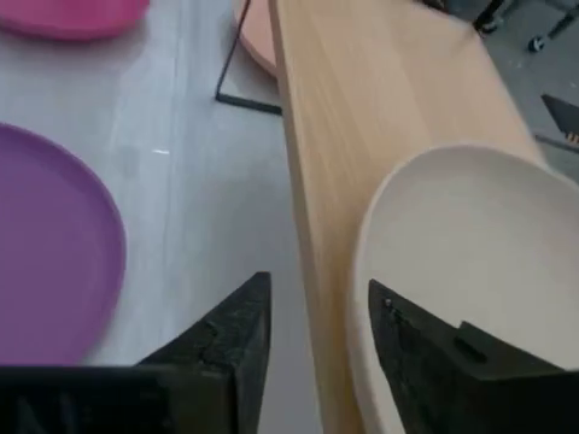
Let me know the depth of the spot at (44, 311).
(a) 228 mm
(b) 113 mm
a
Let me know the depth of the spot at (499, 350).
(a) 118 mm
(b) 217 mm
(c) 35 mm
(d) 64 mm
d
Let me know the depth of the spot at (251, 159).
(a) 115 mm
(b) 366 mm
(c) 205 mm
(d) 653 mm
b
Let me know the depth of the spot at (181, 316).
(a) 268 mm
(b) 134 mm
a
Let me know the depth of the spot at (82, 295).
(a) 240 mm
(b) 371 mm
a
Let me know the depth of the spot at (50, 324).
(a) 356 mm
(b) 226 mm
b
